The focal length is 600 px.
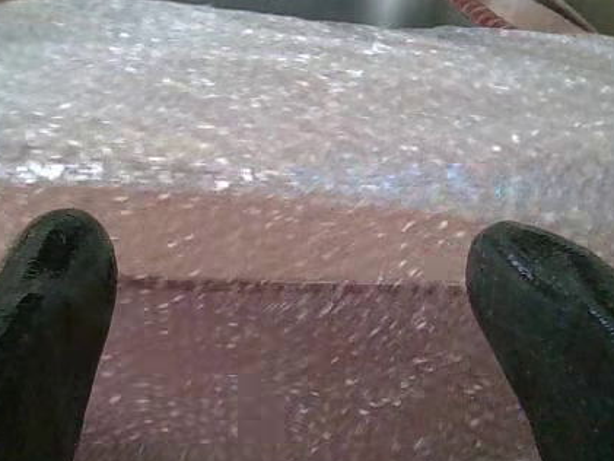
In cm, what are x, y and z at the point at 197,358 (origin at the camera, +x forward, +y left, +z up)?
(33.6, 6.3, -7.4)

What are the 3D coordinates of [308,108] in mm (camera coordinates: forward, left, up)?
(297, 0, 61)

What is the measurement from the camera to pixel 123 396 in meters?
0.352

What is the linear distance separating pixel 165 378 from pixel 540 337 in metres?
0.296

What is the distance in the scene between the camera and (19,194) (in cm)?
26.0

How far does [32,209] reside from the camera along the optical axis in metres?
0.265

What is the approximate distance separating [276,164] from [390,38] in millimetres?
155

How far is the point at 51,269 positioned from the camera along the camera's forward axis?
0.079 metres

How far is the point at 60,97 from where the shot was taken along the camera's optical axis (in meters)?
0.285

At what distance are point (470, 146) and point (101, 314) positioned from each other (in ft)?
0.778

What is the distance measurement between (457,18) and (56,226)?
611mm

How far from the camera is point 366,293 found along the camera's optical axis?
312 mm

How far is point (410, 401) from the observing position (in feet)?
1.204

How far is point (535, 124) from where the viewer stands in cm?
31.0

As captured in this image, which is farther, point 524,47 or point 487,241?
point 524,47

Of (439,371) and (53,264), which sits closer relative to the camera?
(53,264)

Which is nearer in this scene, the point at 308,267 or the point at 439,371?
the point at 308,267
